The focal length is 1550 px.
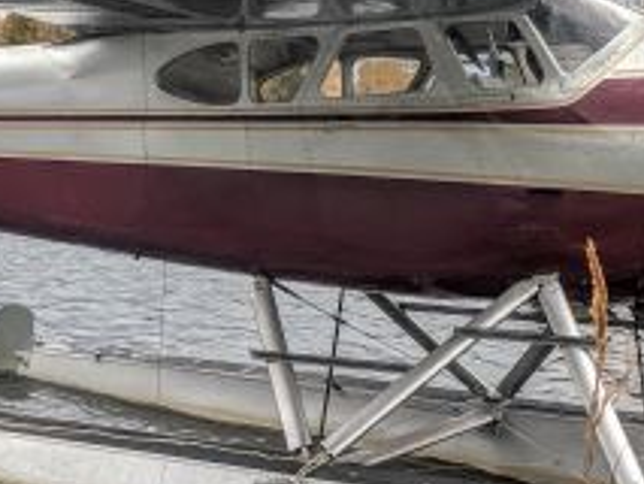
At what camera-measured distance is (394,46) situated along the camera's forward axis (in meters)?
8.02

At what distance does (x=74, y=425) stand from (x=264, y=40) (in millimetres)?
2378

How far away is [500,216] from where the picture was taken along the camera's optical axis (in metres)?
7.69

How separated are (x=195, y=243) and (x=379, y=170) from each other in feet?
4.26

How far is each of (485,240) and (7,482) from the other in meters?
2.87

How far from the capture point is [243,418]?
1099cm

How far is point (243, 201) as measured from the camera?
27.5 feet

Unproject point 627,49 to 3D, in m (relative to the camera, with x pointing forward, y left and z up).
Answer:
(7.46, -1.45, 0.92)

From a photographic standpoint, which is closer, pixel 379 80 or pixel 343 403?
pixel 379 80

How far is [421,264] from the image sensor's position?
8.06 m

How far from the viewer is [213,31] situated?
856 centimetres

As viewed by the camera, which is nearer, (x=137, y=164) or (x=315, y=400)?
(x=137, y=164)

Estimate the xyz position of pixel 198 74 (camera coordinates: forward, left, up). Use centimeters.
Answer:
(858, 69, 94)

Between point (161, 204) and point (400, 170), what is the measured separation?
1.51 m

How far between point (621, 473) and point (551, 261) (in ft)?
3.62

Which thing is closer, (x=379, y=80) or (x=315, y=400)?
(x=379, y=80)

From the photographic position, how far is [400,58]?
8037 millimetres

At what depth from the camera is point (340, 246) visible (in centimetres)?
820

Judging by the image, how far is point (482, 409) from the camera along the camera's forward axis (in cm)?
871

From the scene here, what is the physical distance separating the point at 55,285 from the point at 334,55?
43.5ft

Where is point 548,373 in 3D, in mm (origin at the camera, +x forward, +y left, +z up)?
(15497, -2225, -1291)
